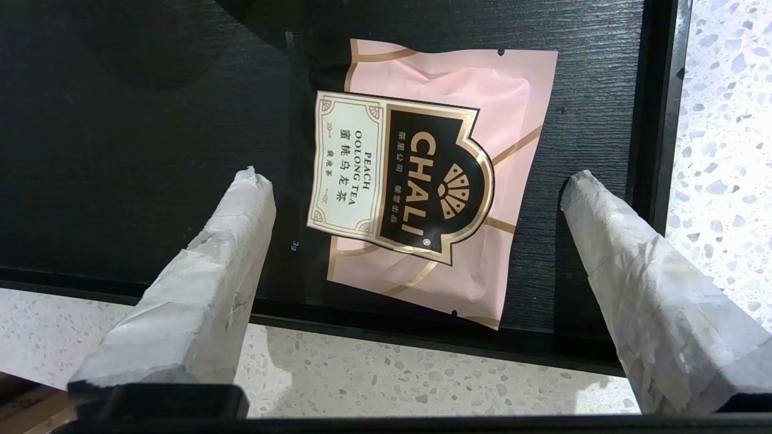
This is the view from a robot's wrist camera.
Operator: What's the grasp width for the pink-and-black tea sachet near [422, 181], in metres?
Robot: Somewhere near 0.087 metres.
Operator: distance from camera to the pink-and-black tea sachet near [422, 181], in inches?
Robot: It's 5.1 inches away.
